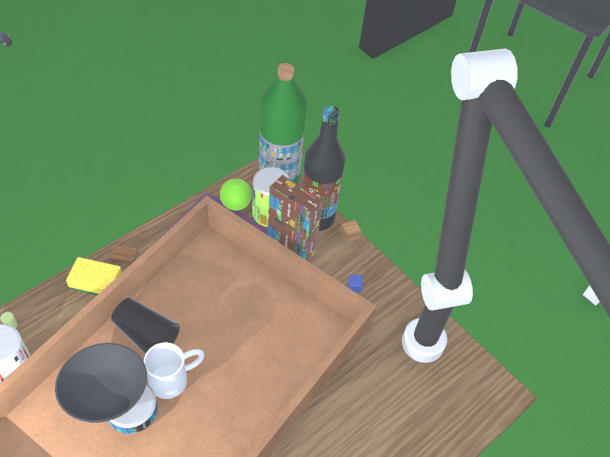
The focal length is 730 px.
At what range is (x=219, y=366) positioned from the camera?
1.288 m

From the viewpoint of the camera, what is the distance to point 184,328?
52.29 inches

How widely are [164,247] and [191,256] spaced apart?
76 millimetres

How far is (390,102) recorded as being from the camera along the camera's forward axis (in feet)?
9.189

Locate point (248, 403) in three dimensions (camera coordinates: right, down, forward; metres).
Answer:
(-0.097, 0.302, 1.252)

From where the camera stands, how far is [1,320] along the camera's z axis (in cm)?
128.3

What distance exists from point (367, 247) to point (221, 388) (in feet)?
1.363

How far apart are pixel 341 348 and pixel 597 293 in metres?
0.477

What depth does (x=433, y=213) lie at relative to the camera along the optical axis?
248.9 centimetres

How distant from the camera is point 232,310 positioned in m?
1.358

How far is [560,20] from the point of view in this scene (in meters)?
2.463

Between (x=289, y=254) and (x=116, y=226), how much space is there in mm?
1168

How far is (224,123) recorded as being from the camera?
8.773 feet

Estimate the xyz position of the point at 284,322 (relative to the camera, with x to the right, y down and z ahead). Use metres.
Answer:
(-0.039, 0.175, 1.350)

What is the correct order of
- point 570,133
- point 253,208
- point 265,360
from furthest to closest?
1. point 570,133
2. point 253,208
3. point 265,360

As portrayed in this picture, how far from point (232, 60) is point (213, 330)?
5.822 ft

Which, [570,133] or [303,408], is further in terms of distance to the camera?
[570,133]

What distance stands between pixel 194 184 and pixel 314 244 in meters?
1.174

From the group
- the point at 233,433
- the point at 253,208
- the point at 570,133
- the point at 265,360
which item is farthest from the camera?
the point at 570,133

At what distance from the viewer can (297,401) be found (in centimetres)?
118.4

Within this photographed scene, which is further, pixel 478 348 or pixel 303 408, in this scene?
pixel 478 348

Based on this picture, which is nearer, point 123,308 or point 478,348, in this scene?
point 123,308

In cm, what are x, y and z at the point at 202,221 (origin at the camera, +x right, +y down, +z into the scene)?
(-20.3, -1.4, 143.6)
